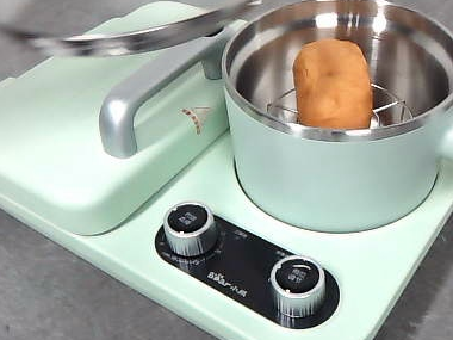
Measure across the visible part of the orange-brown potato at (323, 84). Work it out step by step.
True size ≈ 5.1 cm
Opposite edges: (295, 84), (371, 84)
Size in the image = 371 − 295 = 76 px
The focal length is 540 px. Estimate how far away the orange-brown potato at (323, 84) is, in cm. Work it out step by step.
Distance = focal length × true size / size in the image = 540 × 5.1 / 76 = 36.2 cm
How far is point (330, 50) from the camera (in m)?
0.355
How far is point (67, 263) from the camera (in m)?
0.428
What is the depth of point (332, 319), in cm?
32.2
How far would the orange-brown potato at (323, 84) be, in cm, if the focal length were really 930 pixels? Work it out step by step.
Distance = focal length × true size / size in the image = 930 × 5.1 / 76 = 62.4 cm
